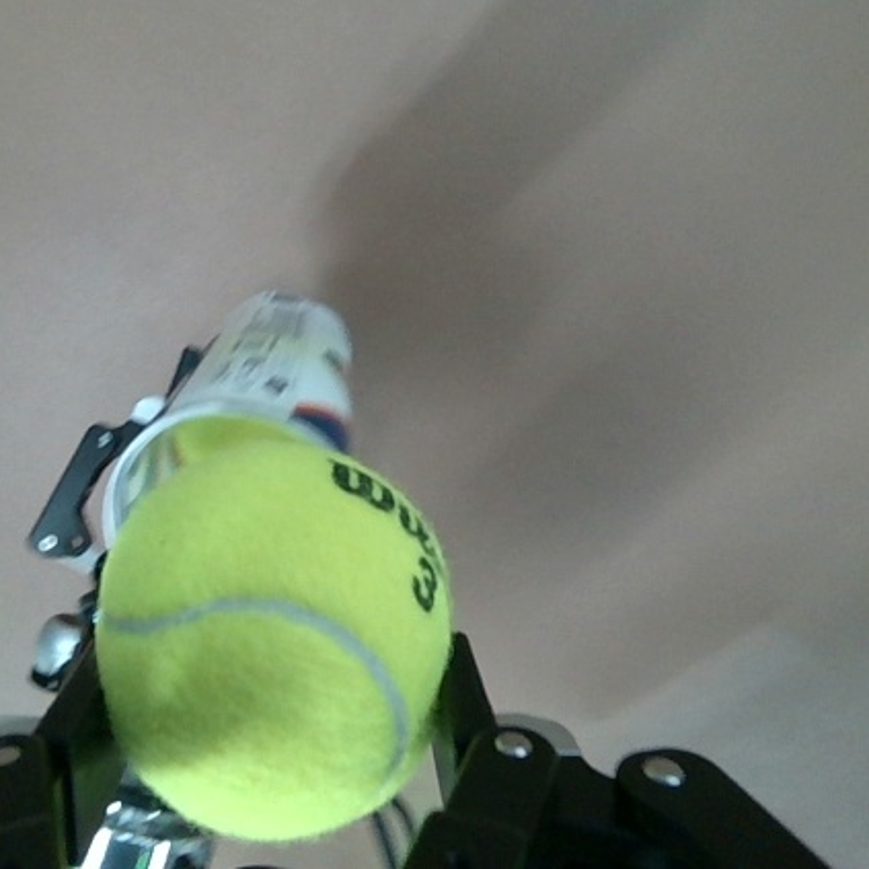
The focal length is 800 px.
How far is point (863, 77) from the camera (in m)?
0.396
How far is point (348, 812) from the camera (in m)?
0.125
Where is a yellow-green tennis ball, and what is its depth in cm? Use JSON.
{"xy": [274, 592], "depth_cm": 12.1}
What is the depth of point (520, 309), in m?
0.485
